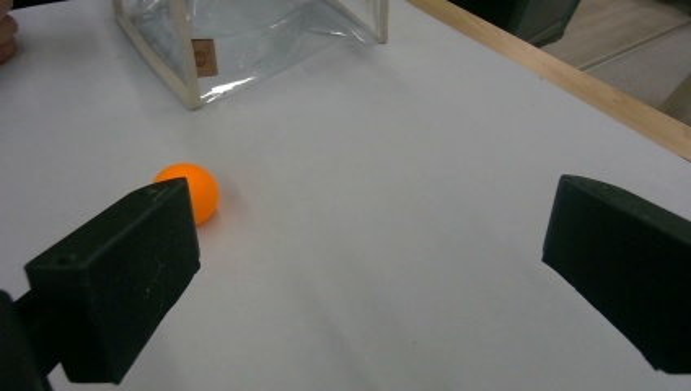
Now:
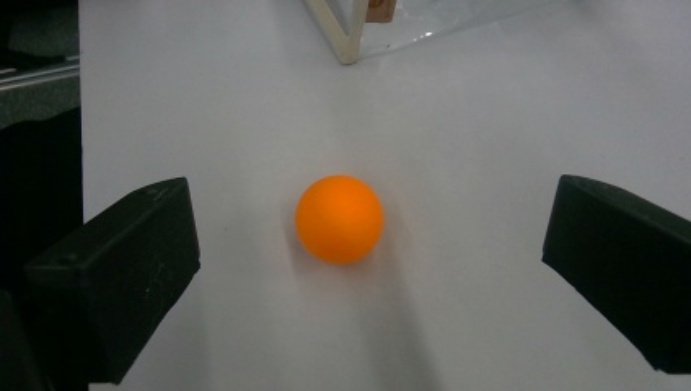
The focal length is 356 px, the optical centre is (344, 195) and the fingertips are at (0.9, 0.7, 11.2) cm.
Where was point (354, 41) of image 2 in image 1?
[193, 90]
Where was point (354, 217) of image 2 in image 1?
[196, 189]
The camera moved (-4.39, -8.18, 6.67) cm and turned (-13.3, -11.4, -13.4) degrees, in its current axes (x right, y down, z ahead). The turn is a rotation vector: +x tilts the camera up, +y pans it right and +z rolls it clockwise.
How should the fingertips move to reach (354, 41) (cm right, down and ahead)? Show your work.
Same point in image 1: (193, 90)
Lens distortion: small
Corrected for the turn = (193, 90) rotated by (13.3, 11.4, 13.4) degrees = (298, -25)
Parallax in y = -25 − 41 = -66 px
Pixels from centre = -25 − 195 = -220 px
Depth = (focal length × move down − pixels from centre × move ahead) ÷ parallax = (356 × (-8.18) − (-220) × 6.67) ÷ (-66) = (-2912.08 − (-1467.4)) ÷ (-66) = -1444.68 ÷ (-66) = 21.9 cm
Right of the camera = (x − centre x) × depth ÷ focal length = (354 − 344) × 21.9 ÷ 356 = 0.6 cm
Down from the camera = (y − centre y) × depth ÷ focal length = (41 − 195) × 21.9 ÷ 356 = -9.5 cm
Offset = (right, down, depth) − fingertips = (0.6, -9.5, 21.9) − (0.9, 0.7, 11.2) = (-0.3, -10.2, 10.7) cm
Between the fingers? no
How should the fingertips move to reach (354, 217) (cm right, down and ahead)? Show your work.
Same point in image 1: (196, 189)
Lens distortion: small
Corrected for the turn = (196, 189) rotated by (13.3, 11.4, 13.4) degrees = (284, 82)
Parallax in y = 82 − 217 = -135 px
Pixels from centre = 82 − 195 = -113 px
Depth = (focal length × move down − pixels from centre × move ahead) ÷ parallax = (356 × (-8.18) − (-113) × 6.67) ÷ (-135) = (-2912.08 − (-753.71)) ÷ (-135) = -2158.37 ÷ (-135) = 16.0 cm
Right of the camera = (x − centre x) × depth ÷ focal length = (354 − 344) × 16.0 ÷ 356 = 0.4 cm
Down from the camera = (y − centre y) × depth ÷ focal length = (217 − 195) × 16.0 ÷ 356 = 1.0 cm
Offset = (right, down, depth) − fingertips = (0.4, 1.0, 16.0) − (0.9, 0.7, 11.2) = (-0.5, 0.3, 4.8) cm
Between the fingers? no
